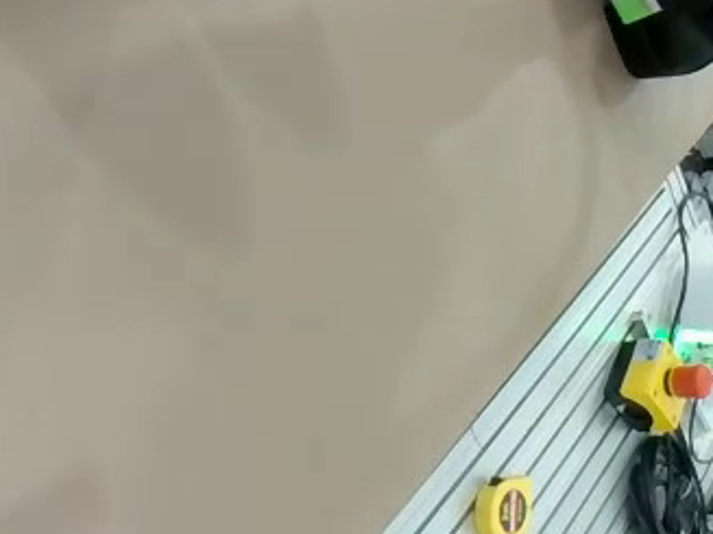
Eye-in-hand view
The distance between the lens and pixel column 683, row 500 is 34.0in.
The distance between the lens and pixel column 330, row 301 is 15.9in.
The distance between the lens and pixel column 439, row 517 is 24.9in.
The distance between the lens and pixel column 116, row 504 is 12.3in.
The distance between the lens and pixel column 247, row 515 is 14.0in.
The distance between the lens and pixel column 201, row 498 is 13.4in.
